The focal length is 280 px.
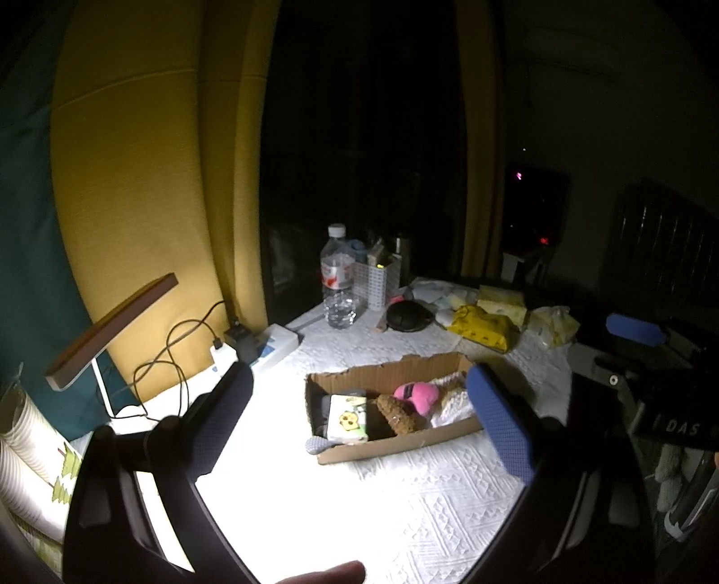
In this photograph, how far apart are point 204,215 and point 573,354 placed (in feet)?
1.359

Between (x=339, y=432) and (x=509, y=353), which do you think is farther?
(x=509, y=353)

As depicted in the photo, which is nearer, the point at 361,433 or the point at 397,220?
the point at 361,433

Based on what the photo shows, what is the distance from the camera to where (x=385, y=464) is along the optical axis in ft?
1.046

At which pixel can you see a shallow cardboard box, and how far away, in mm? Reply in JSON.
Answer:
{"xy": [396, 442], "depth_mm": 301}

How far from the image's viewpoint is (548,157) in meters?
1.521

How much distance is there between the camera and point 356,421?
302 millimetres

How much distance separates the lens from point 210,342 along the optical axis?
422 mm

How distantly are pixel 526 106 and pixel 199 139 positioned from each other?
224.4 cm

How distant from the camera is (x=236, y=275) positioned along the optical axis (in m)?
0.415

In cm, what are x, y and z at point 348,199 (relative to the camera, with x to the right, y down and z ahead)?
(-2.4, -24.0, 70.4)

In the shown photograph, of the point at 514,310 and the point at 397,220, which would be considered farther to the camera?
the point at 397,220

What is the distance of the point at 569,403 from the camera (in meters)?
0.372

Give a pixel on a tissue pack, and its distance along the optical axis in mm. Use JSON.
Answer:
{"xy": [347, 418], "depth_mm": 306}

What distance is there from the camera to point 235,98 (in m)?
0.277

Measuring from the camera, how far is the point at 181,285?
33.7 centimetres

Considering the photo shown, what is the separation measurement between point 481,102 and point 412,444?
100.1 cm

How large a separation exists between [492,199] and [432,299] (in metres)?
0.534

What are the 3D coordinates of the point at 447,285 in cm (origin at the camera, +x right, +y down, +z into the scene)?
(23.3, -1.2, 68.9)
